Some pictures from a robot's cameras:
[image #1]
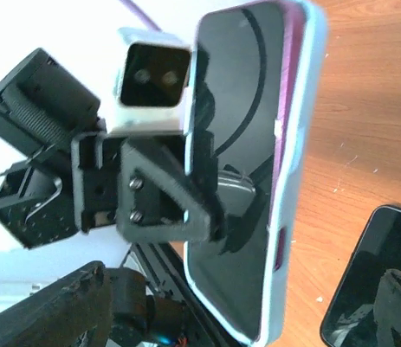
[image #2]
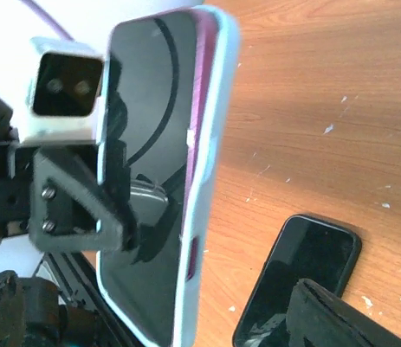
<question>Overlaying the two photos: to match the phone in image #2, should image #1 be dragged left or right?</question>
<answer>Left.</answer>
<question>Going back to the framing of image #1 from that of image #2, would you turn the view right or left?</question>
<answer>Left.</answer>
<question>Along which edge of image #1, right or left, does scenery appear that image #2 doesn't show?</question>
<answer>Left.</answer>
